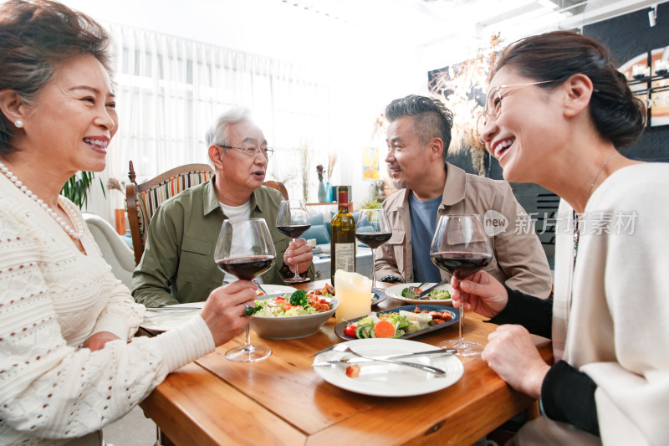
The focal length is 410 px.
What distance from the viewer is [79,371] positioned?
0.73 metres

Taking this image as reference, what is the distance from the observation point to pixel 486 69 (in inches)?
238

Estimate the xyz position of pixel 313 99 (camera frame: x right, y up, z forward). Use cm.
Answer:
(-37, 213, 710)

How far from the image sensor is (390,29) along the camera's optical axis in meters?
6.79

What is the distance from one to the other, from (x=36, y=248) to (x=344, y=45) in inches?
280

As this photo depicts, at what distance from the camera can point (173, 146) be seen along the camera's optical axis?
565 cm

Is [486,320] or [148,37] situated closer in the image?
[486,320]

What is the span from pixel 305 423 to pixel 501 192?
69.2 inches

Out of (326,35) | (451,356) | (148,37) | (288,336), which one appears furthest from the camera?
(326,35)

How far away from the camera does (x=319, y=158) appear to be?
7.19 m

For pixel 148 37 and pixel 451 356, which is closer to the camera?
pixel 451 356

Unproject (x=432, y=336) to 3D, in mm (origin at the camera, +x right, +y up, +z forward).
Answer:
(249, -288, 1043)

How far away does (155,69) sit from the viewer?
17.8ft

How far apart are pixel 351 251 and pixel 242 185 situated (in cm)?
96

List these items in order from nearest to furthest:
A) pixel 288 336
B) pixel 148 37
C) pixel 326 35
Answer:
pixel 288 336
pixel 148 37
pixel 326 35

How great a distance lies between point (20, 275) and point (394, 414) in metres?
0.71

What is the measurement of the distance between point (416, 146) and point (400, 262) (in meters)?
0.63

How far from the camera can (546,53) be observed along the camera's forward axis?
1043 mm

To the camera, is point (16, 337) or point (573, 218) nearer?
point (16, 337)

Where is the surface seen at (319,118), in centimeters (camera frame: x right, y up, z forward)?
(-27, 183, 719)

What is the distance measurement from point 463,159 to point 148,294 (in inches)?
241

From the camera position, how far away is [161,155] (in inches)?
218

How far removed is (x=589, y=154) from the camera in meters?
1.00
